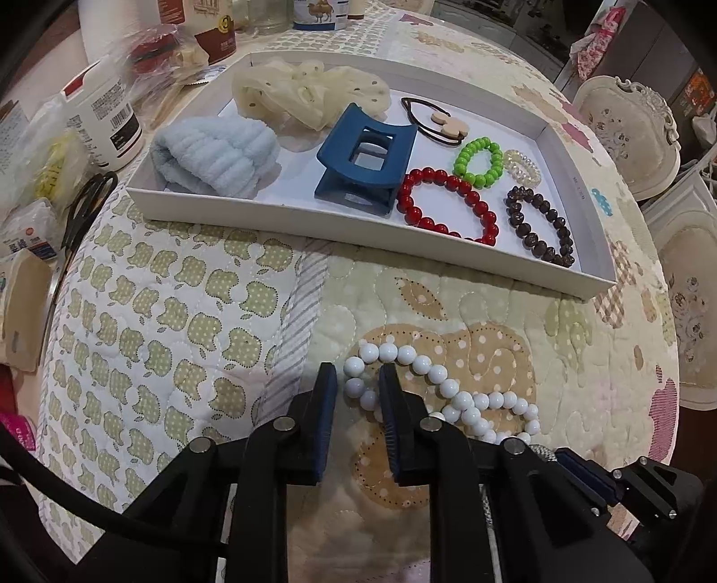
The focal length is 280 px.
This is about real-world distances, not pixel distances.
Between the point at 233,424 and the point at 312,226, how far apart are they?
10.4 centimetres

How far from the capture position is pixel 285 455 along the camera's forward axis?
0.217ft

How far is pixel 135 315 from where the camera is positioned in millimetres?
119

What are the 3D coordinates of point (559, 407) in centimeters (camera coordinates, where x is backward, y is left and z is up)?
(-13.4, -13.0, -6.9)

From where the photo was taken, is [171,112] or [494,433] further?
[171,112]

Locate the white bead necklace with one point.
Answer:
(442, 388)

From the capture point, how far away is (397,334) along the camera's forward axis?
0.451 ft

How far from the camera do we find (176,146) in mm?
113

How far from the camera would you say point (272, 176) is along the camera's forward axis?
0.157 metres

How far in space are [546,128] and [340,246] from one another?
28.3cm

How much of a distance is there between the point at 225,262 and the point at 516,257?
157 mm

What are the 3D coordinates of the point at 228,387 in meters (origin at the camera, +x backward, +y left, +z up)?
(-0.118, 0.063, -0.042)

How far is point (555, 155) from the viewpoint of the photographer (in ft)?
0.666

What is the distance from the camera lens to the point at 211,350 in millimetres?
122

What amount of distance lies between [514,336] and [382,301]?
0.084 metres

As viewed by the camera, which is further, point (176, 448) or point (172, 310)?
point (172, 310)

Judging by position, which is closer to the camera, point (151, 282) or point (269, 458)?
point (269, 458)

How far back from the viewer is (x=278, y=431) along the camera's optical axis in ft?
0.235
